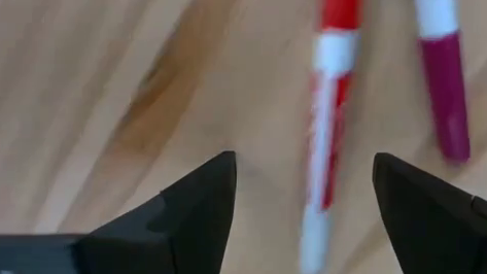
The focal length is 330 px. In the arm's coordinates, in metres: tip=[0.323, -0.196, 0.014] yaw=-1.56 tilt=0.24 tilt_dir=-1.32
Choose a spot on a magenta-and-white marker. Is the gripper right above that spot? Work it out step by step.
Magenta-and-white marker: at (437, 37)
Going straight down, the gripper lands at: (307, 164)
Error right in the image ≈ 0.036 m
Error up in the image ≈ 0.042 m
Image right, in the arm's axes = (cos(yaw), sin(yaw)) = (cos(-1.56), sin(-1.56)) = (0.011, -1.000)
Image up, in the arm's axes = (-sin(yaw), cos(yaw)) = (1.000, 0.011)
Move = error right × image right + error up × image up = 0.036 × (0.011, -1.000) + 0.042 × (1.000, 0.011) = (0.042, -0.036) m
New position = tip + move = (0.323, -0.196) + (0.042, -0.036) = (0.365, -0.232) m
Distance to move = √(0.042² + (-0.036)²) = 0.055 m
Lined up (within 0.02 m)? 0.055 ≥ 0.02, so no
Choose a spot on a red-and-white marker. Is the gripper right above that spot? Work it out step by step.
Red-and-white marker: at (331, 79)
Going straight down, the gripper lands at: (307, 164)
Error right in the image ≈ 0.005 m
Error up in the image ≈ 0.030 m
Image right, in the arm's axes = (cos(yaw), sin(yaw)) = (cos(-1.56), sin(-1.56)) = (0.011, -1.000)
Image up, in the arm's axes = (-sin(yaw), cos(yaw)) = (1.000, 0.011)
Move = error right × image right + error up × image up = 0.005 × (0.011, -1.000) + 0.030 × (1.000, 0.011) = (0.030, -0.005) m
New position = tip + move = (0.323, -0.196) + (0.030, -0.005) = (0.353, -0.201) m
Distance to move = √(0.030² + (-0.005)²) = 0.030 m
Lined up (within 0.02 m)? 0.030 ≥ 0.02, so no
